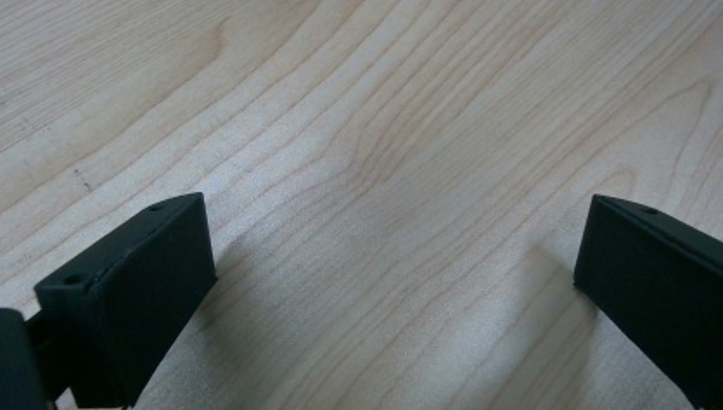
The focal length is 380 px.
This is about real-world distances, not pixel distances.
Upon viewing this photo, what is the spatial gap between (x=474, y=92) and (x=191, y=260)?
0.317ft

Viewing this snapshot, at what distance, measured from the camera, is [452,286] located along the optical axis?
9.6 cm

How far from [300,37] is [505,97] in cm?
7.3

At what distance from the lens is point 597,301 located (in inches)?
3.45

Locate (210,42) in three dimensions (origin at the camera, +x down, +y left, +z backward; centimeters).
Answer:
(-5.6, 5.2, -12.9)

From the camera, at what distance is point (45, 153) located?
0.367 ft

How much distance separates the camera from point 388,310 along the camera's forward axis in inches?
3.69

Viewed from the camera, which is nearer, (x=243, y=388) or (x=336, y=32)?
(x=243, y=388)

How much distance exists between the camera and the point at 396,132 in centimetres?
11.5

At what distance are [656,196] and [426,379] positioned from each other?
0.084 meters

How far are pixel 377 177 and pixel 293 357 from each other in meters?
0.053

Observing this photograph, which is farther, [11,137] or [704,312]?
[11,137]

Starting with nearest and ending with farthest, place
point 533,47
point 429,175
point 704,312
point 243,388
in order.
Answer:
point 704,312, point 243,388, point 429,175, point 533,47

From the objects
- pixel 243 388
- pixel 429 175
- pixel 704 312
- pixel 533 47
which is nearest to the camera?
pixel 704 312

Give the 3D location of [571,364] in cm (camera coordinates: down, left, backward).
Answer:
(3.8, -5.0, -8.8)

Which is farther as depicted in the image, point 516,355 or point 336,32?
point 336,32

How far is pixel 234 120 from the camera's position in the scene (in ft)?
0.383

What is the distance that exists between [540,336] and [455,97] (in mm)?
74

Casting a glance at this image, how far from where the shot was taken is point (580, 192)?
0.349 ft

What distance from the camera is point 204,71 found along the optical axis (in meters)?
0.124

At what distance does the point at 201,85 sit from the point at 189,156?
2.7 centimetres

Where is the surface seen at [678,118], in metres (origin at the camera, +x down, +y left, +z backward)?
(-0.027, -0.100, -0.117)

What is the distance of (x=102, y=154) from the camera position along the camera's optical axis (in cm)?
11.2
